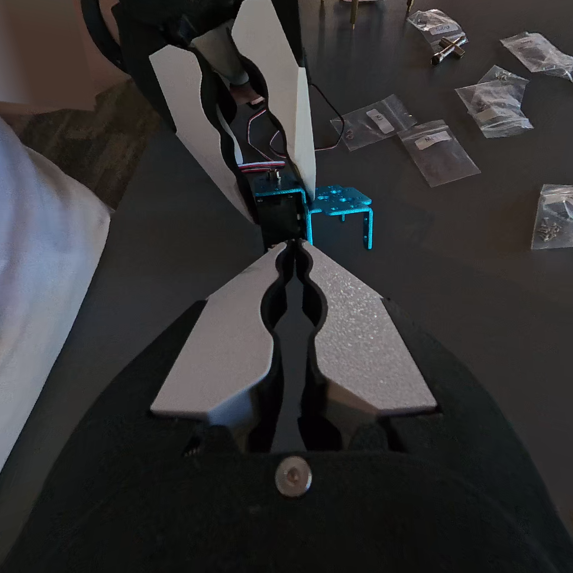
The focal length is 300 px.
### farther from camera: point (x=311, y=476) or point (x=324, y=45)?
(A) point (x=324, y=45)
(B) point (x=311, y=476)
(A) point (x=324, y=45)

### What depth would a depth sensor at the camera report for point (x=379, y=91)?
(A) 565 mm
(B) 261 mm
(B) 261 mm

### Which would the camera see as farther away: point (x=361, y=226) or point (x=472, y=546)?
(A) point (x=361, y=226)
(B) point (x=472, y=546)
(A) point (x=361, y=226)

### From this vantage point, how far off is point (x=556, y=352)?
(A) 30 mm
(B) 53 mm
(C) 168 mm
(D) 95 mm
(C) 168 mm

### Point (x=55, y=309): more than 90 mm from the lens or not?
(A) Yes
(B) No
(A) Yes

